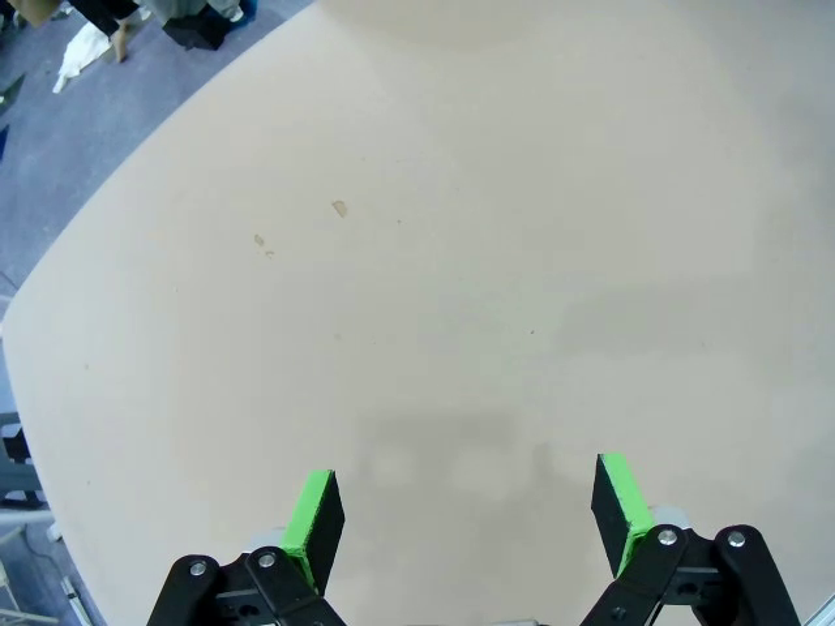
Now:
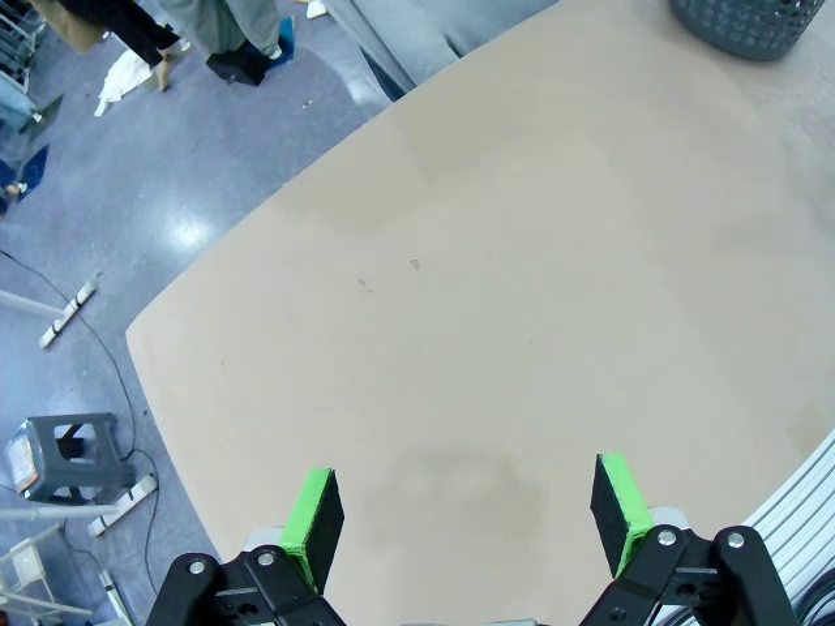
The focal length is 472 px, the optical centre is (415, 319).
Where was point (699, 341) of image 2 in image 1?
[797, 324]
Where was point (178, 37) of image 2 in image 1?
[137, 5]
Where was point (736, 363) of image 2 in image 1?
out of view
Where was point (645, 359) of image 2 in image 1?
[721, 355]
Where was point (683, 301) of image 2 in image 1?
[771, 262]
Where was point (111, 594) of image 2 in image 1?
[73, 602]
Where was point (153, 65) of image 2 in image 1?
[109, 35]
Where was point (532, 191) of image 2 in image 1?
[528, 87]
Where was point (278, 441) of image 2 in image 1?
[149, 478]
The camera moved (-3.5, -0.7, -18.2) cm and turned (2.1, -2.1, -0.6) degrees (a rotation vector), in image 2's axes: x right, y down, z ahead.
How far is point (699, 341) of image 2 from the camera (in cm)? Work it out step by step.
Same point in image 1: (797, 324)
Lens distortion: too large to triangulate
Estimated depth ≈ 38.2 cm
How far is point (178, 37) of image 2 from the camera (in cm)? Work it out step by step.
Same point in image 1: (137, 5)
Lens distortion: too large to triangulate
Estimated depth ≈ 193.3 cm
